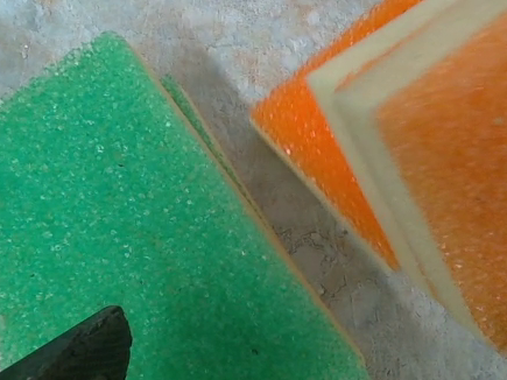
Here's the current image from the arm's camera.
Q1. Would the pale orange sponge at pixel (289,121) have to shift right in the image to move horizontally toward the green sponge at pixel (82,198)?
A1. no

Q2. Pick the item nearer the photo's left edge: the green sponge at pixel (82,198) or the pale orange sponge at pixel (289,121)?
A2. the green sponge

